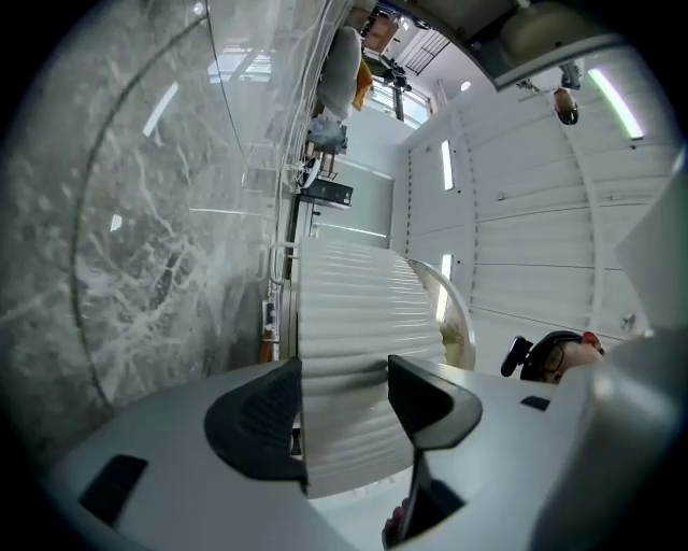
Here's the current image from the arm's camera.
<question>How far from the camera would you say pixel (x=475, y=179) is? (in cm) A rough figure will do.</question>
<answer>Maybe 215 cm.</answer>
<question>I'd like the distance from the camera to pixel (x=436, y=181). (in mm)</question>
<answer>Its depth is about 3020 mm.</answer>
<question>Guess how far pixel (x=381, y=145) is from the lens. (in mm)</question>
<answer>It's roughly 3704 mm from the lens.</answer>
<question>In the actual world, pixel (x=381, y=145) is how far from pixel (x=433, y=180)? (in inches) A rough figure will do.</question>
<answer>My estimate is 72 in.</answer>
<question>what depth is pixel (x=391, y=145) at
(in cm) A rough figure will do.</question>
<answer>379 cm from the camera.</answer>
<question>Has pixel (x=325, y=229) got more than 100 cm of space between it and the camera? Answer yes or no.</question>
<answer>Yes</answer>
